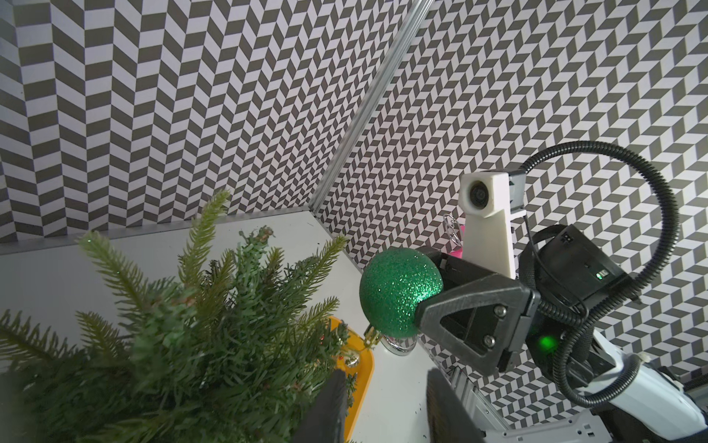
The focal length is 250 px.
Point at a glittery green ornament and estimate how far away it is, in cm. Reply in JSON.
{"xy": [402, 279], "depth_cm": 15.2}
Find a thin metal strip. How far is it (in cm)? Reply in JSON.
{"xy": [414, 19], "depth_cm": 62.2}
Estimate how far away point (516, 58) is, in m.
0.551
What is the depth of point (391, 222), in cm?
79.6
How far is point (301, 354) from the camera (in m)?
0.146
